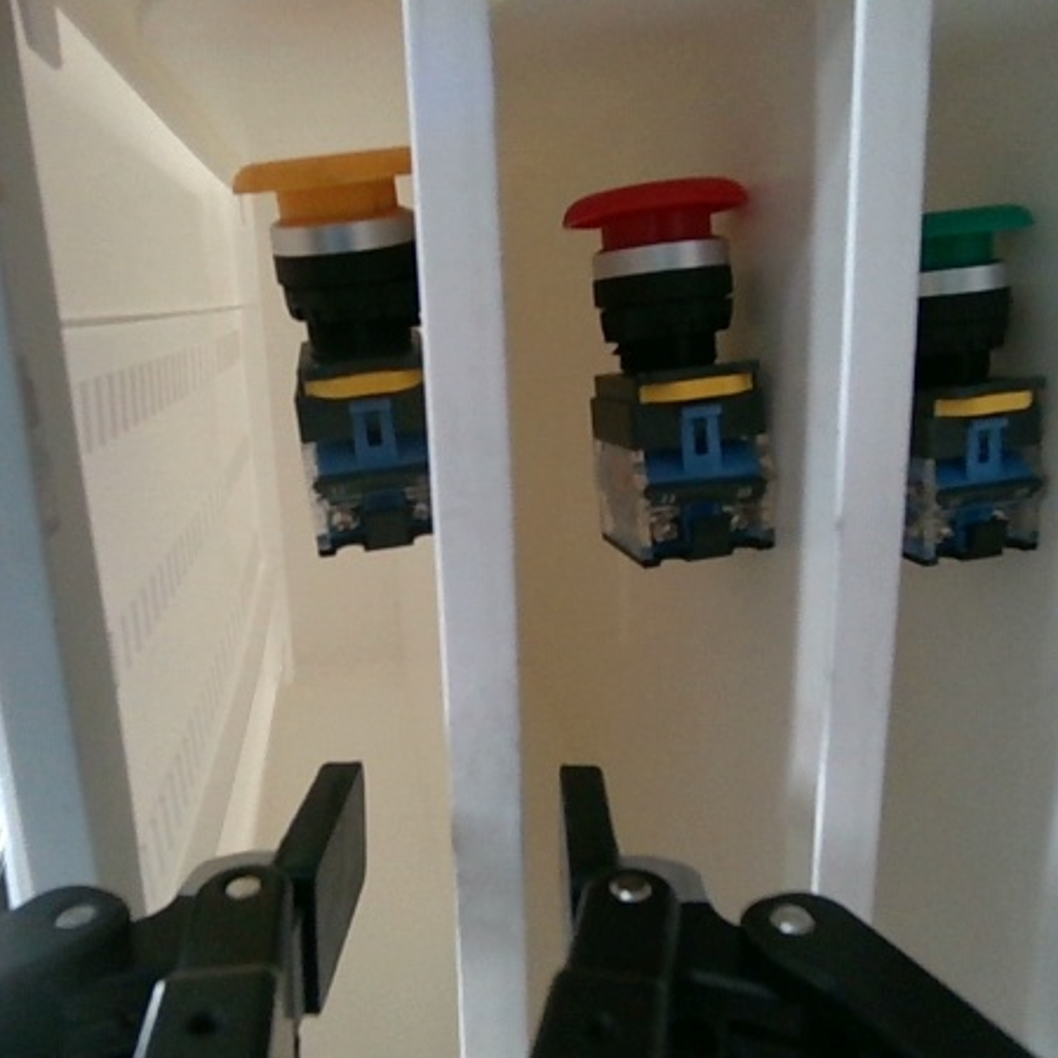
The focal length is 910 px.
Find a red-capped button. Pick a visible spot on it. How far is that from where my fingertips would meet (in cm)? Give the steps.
Where the fingertips would meet: pixel (455, 848), depth ≈ 16.4 cm
Red-capped button: pixel (664, 210), depth ≈ 18.2 cm
Ahead = object depth - fingertip depth = 18.2 - 16.4 = 1.8 cm
Right of the fingertips ≈ 4.1 cm
Down from the fingertips ≈ -12.1 cm
Straight-line distance = √(ahead² + right² + down²) = √(1.8² + 4.1² + (-12.1)²) = 12.9 cm
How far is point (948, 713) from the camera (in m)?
0.24
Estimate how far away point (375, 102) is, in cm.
21.7
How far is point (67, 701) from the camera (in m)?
0.13
